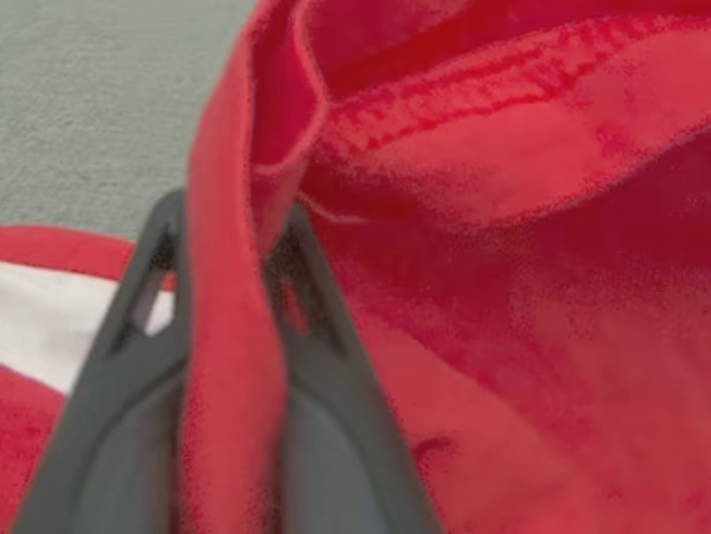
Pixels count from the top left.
What's the distance from my viewpoint to the surface at (x=196, y=28)?
(A) 19.9cm
(B) 32.2cm
(C) 7.5cm
(D) 12.2cm
B
Find the depth of the surface at (x=100, y=24).
(A) 21.9cm
(B) 14.0cm
(C) 9.0cm
(D) 34.1cm
D
In this picture, how far from the camera is the surface at (x=697, y=414)?
(A) 35.5cm
(B) 16.1cm
B
Along the viewing direction, how far away is the surface at (x=154, y=435)?
(A) 4.1cm
(B) 7.3cm
B
Guess how far the surface at (x=63, y=67) is from the lens.
(A) 69.7cm
(B) 153.3cm
(C) 31.7cm
(D) 14.4cm
C
